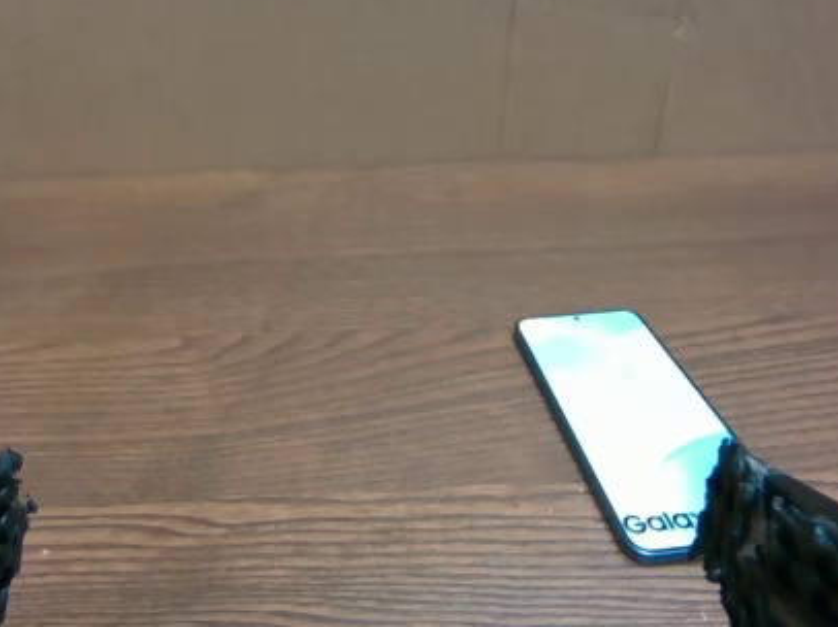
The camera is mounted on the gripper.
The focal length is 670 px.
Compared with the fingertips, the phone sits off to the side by 142 millimeters right.
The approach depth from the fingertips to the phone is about 175 millimeters.
